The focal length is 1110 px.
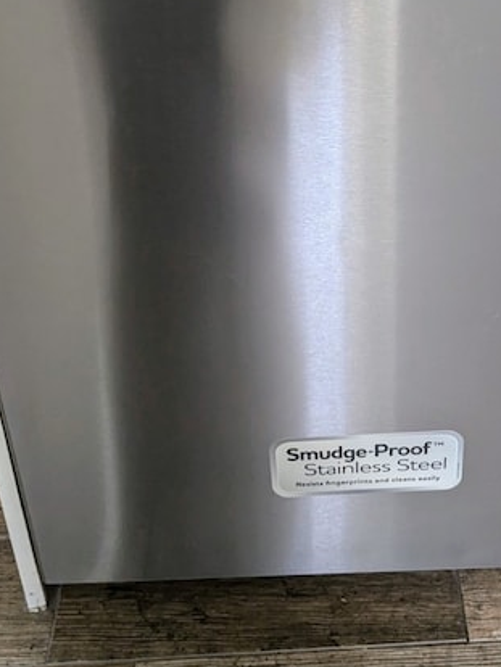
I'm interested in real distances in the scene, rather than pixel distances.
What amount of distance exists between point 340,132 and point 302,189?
0.20ft

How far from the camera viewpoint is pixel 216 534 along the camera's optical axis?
45.1 inches

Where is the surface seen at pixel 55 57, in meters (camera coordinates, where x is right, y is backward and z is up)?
(-0.14, -0.82, 0.20)

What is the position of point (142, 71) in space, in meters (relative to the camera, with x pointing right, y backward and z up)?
(-0.08, -0.82, 0.20)

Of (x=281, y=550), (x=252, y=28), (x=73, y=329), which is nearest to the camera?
(x=252, y=28)

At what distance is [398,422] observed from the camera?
1.04 meters

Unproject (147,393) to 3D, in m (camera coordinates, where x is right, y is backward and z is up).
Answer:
(-0.09, -1.02, -0.05)

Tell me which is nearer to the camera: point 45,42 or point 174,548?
point 45,42

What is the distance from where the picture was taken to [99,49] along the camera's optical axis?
0.81 meters

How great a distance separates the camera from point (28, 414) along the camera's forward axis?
41.6 inches

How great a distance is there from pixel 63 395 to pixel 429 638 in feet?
1.54

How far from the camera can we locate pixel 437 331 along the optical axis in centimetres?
97

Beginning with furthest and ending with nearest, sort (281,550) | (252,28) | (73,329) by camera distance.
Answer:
(281,550)
(73,329)
(252,28)

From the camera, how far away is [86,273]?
0.94 meters

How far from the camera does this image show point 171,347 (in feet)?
3.24

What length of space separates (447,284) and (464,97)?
0.18m

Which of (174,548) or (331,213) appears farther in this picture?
(174,548)

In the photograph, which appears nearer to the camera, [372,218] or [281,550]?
[372,218]

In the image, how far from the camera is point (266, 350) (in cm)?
98

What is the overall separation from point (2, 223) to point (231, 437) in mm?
292

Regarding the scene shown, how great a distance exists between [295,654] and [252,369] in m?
0.36

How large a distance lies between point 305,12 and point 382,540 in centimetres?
58

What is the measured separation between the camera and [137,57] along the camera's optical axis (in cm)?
82
